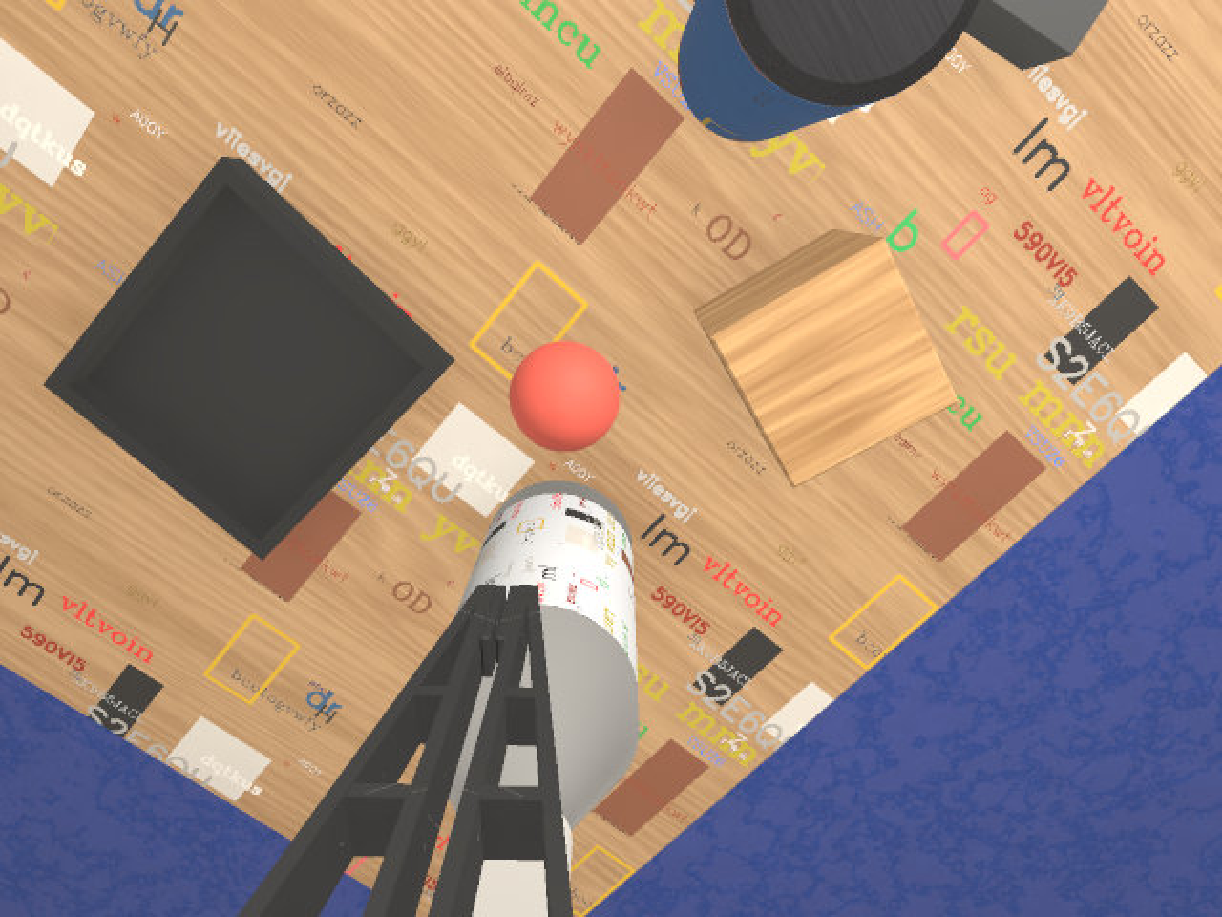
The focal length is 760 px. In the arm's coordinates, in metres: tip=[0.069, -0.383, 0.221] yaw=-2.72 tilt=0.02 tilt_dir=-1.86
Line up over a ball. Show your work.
Ball: at (564, 396)
Spot straight below the gripper: (566, 387)
Offset right in the picture ≈ 0.000 m
Offset up in the picture ≈ -0.003 m
Picture right, in the arm's axes = (cos(yaw), sin(yaw)) = (cos(-2.72), sin(-2.72)) = (-0.912, -0.409)
Picture up, in the arm's axes = (-sin(yaw), cos(yaw)) = (0.409, -0.912)
Move = offset right · picture right + offset up · picture up = 0.000 · (-0.912, -0.409) + (-0.003) · (0.409, -0.912) = (-0.001, 0.003) m
Target = tip + move = (0.069, -0.383) + (-0.001, 0.003) = (0.068, -0.380) m
Distance to move = √((-0.001)² + 0.003²) = 0.003 m
Already lined up (within 0.02 m)? 0.003 < 0.02, so yes
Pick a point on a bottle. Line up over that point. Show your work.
Bottle: at (583, 663)
Spot straight below the gripper: (566, 387)
Offset right in the picture ≈ 0.010 m
Offset up in the picture ≈ -0.058 m
Picture right, in the arm's axes = (cos(yaw), sin(yaw)) = (cos(-2.72), sin(-2.72)) = (-0.912, -0.409)
Picture up, in the arm's axes = (-sin(yaw), cos(yaw)) = (0.409, -0.912)
Move = offset right · picture right + offset up · picture up = 0.010 · (-0.912, -0.409) + (-0.058) · (0.409, -0.912) = (-0.033, 0.049) m
Target = tip + move = (0.069, -0.383) + (-0.033, 0.049) = (0.036, -0.334) m
Distance to move = √((-0.033)² + 0.049²) = 0.059 m
Already lined up (within 0.02 m)? 0.059 ≥ 0.02, so no
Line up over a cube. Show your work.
Cube: at (827, 352)
Spot straight below the gripper: (566, 387)
Offset right in the picture ≈ 0.087 m
Offset up in the picture ≈ 0.017 m
Picture right, in the arm's axes = (cos(yaw), sin(yaw)) = (cos(-2.72), sin(-2.72)) = (-0.912, -0.409)
Picture up, in the arm's axes = (-sin(yaw), cos(yaw)) = (0.409, -0.912)
Move = offset right · picture right + offset up · picture up = 0.087 · (-0.912, -0.409) + 0.017 · (0.409, -0.912) = (-0.072, -0.051) m
Target = tip + move = (0.069, -0.383) + (-0.072, -0.051) = (-0.003, -0.434) m
Distance to move = √((-0.072)² + (-0.051)²) = 0.088 m
Already lined up (within 0.02 m)? 0.088 ≥ 0.02, so no
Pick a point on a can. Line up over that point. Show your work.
Can: at (806, 58)
Spot straight below the gripper: (566, 387)
Offset right in the picture ≈ 0.056 m
Offset up in the picture ≈ 0.092 m
Picture right, in the arm's axes = (cos(yaw), sin(yaw)) = (cos(-2.72), sin(-2.72)) = (-0.912, -0.409)
Picture up, in the arm's axes = (-sin(yaw), cos(yaw)) = (0.409, -0.912)
Move = offset right · picture right + offset up · picture up = 0.056 · (-0.912, -0.409) + 0.092 · (0.409, -0.912) = (-0.013, -0.107) m
Target = tip + move = (0.069, -0.383) + (-0.013, -0.107) = (0.056, -0.490) m
Distance to move = √((-0.013)² + (-0.107)²) = 0.108 m
Already lined up (within 0.02 m)? 0.108 ≥ 0.02, so no
